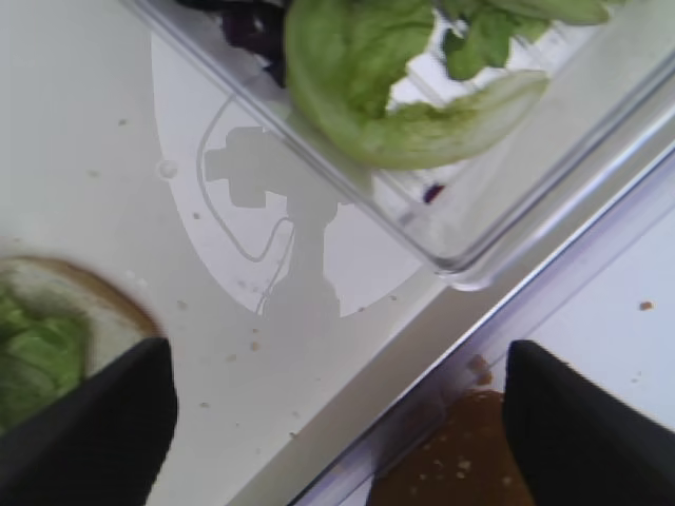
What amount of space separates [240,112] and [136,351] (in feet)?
0.349

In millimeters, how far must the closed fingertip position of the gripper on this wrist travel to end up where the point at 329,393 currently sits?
119

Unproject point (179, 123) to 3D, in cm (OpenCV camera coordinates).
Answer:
(-5.9, -4.2, 18.9)

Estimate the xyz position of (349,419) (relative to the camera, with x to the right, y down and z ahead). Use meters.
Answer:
(0.004, 0.078, 0.221)

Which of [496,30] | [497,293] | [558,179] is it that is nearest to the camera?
[558,179]

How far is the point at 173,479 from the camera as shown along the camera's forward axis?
0.244 m

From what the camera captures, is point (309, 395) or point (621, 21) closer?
point (621, 21)

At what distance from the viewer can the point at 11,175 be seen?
0.633ft

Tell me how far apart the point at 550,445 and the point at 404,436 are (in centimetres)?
11.8

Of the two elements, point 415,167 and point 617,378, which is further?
point 617,378

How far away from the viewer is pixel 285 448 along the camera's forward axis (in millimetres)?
240

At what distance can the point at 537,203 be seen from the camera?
150mm

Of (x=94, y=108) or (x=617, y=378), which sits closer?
(x=94, y=108)

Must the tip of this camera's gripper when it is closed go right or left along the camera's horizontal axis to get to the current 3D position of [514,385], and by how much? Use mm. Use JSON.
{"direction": "right", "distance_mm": 38}

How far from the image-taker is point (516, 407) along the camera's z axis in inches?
4.41

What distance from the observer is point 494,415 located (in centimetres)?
18.7

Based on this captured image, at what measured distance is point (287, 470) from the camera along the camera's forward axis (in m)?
0.233

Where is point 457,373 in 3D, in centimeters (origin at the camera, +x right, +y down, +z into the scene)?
(5.1, 6.0, 22.6)

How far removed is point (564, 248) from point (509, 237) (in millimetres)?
57

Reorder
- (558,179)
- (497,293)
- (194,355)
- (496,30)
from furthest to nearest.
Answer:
(194,355) > (497,293) > (496,30) > (558,179)

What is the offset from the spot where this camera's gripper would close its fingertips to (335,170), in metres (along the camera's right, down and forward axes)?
(-0.001, -0.057, 0.062)

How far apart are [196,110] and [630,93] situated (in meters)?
0.141

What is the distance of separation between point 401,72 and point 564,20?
0.182 ft

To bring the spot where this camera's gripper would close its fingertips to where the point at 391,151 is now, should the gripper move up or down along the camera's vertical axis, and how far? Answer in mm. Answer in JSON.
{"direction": "up", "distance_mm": 62}

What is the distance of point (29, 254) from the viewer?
203 mm

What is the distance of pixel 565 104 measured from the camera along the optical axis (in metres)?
0.176
